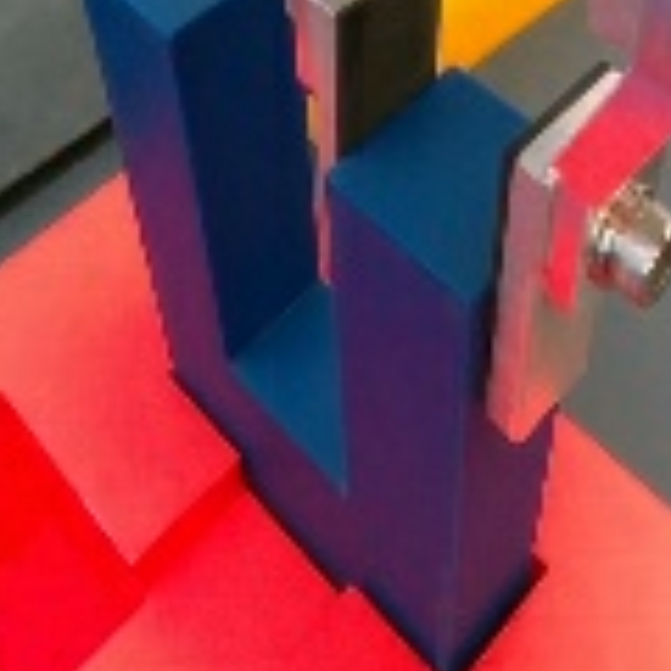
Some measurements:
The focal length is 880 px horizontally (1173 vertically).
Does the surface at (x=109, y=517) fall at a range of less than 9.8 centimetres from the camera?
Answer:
No.
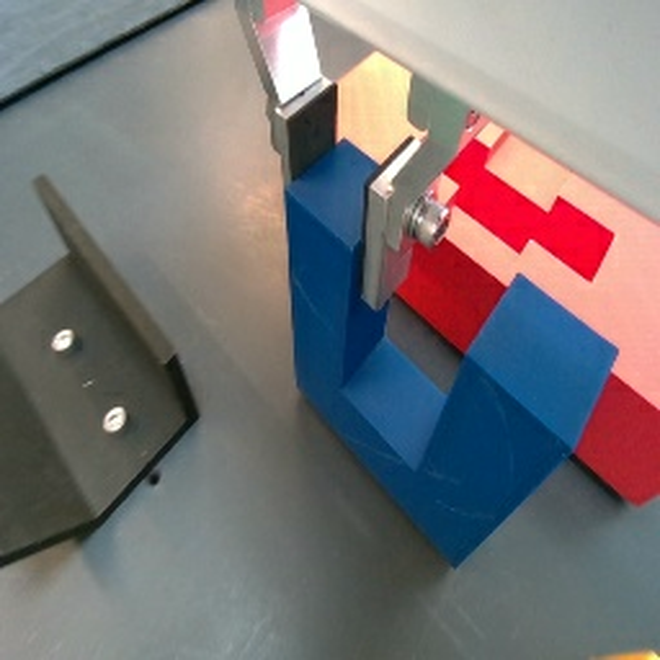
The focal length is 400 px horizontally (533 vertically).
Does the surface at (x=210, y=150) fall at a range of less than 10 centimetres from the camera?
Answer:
No.
